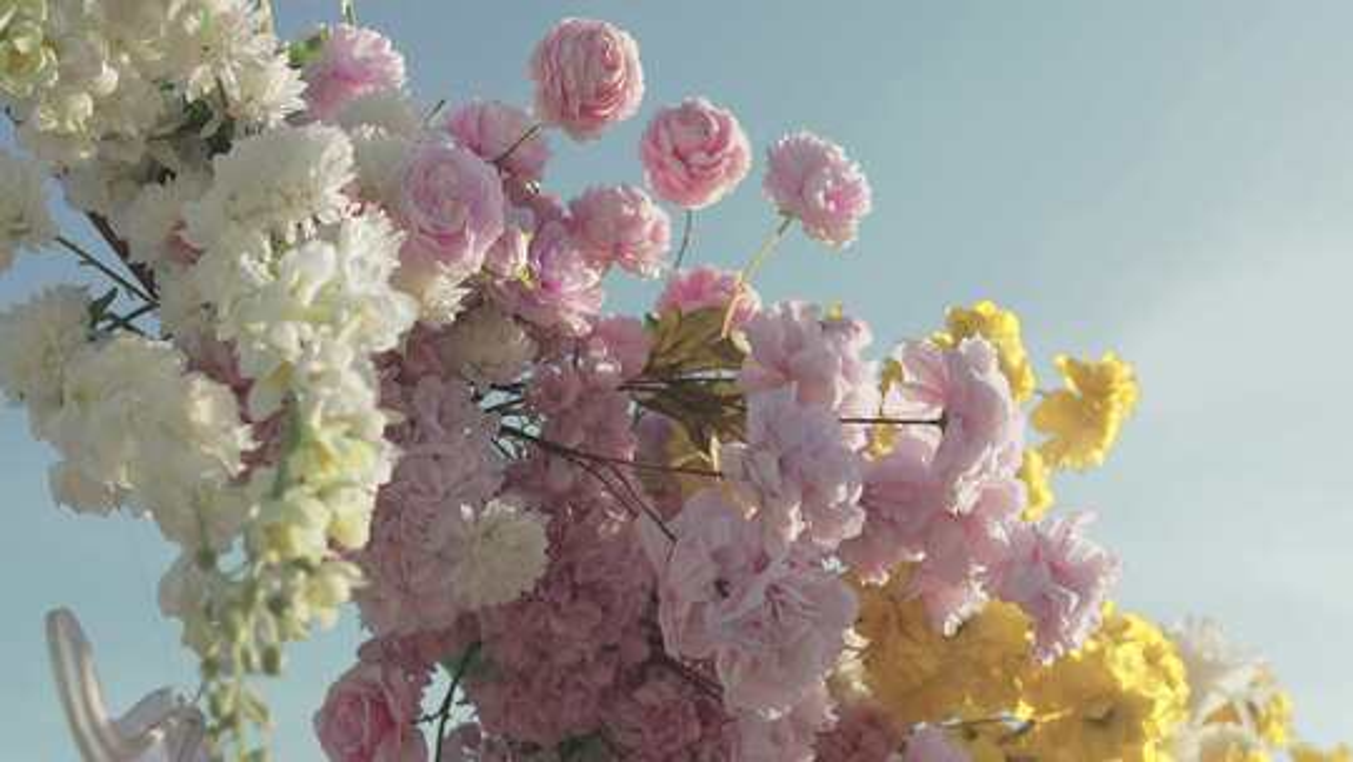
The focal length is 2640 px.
Operator: Which is more close to camera, the thin branch @ (607, 459) or the white carnation @ (149, 429)?
Robot: the white carnation
Operator: How far does the pink flower @ (747, 607) lie from the point of view of this shot? Roughly is fine.
Robot: 1.2 m
Operator: At what distance from the camera does the surface at (1036, 575) appear? Roughly is fine.
Robot: 1.3 m
Operator: Quick check: how far is the white carnation @ (149, 429) from the thin branch @ (607, 459)? Roughly is fine.
Robot: 0.3 m
